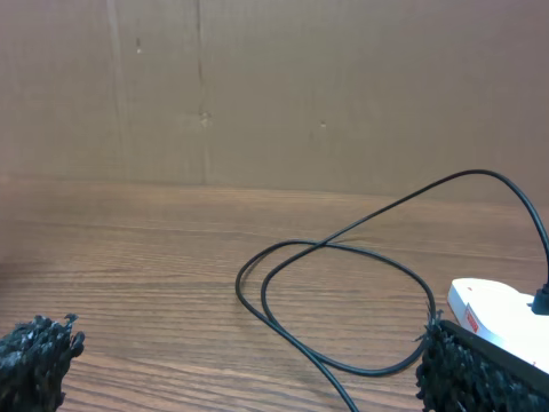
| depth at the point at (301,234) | 50.8 cm |
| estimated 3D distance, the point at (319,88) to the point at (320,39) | 6.8 cm |
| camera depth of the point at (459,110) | 55.8 cm |
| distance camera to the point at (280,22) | 52.7 cm |
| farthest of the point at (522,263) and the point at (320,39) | the point at (320,39) |
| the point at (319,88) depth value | 56.1 cm |
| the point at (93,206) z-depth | 56.8 cm |
